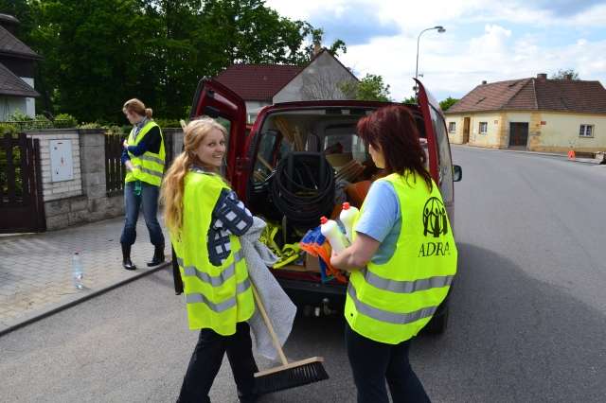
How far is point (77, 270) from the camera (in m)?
5.051
